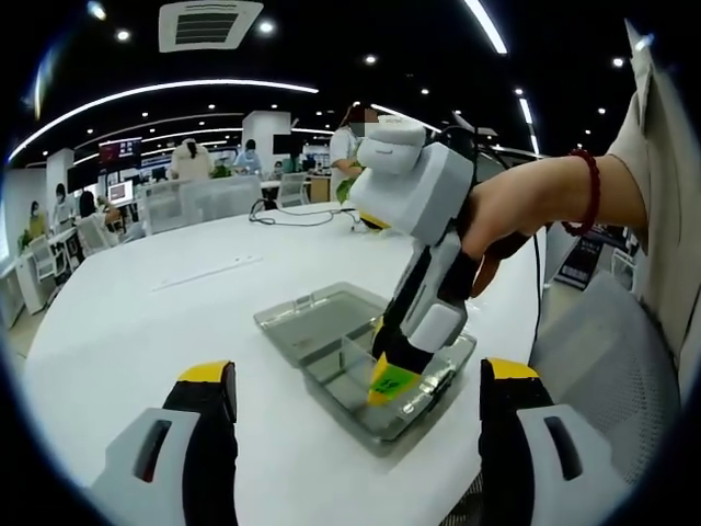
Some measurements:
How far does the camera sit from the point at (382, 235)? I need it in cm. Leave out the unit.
76.1
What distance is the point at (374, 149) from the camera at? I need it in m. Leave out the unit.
0.118
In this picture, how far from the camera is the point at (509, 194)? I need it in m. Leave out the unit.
0.118
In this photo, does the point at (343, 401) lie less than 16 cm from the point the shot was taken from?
nope
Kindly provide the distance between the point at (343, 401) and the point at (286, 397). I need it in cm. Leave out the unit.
6.1
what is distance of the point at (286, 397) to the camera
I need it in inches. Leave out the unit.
8.1
